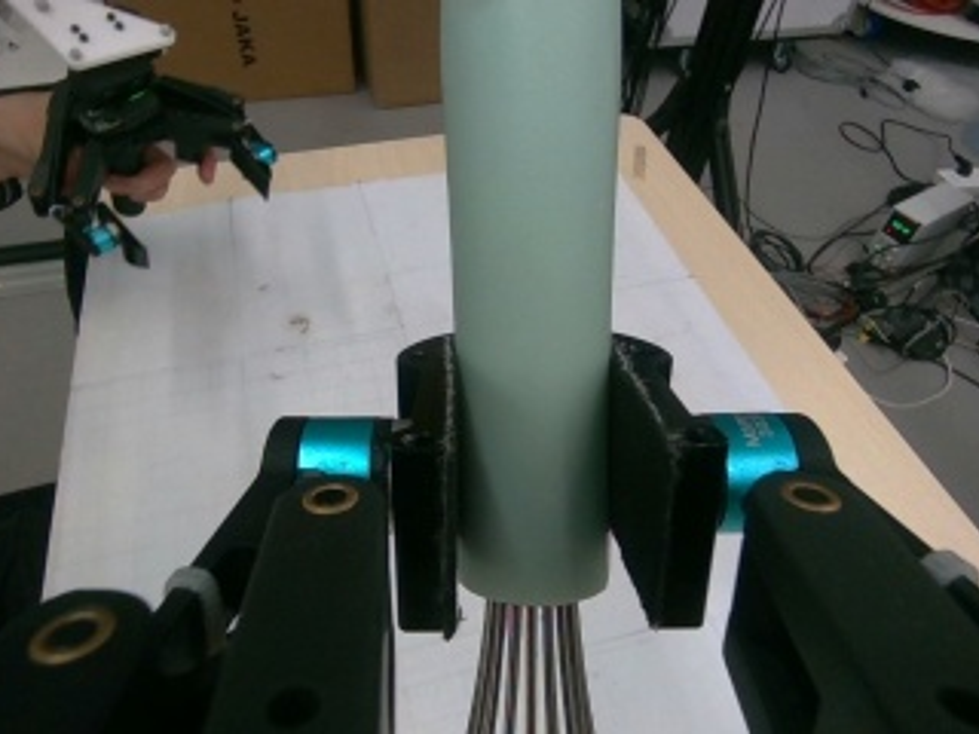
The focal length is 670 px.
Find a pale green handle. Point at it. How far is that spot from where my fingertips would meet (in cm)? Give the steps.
Where the fingertips would meet: pixel (511, 405), depth ≈ 11.2 cm
Pale green handle: pixel (527, 50), depth ≈ 8.1 cm
Forward = object depth - fingertip depth = 8.1 - 11.2 = -3.1 cm
Right of the fingertips ≈ 0.0 cm
Down from the fingertips ≈ -4.5 cm
Total distance = sqrt(forward^2 + right^2 + down^2) = sqrt((-3.1)^2 + 0.0^2 + (-4.5)^2) = 5.5 cm
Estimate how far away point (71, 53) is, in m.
0.350
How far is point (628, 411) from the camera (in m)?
0.088
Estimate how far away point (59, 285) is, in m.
1.422
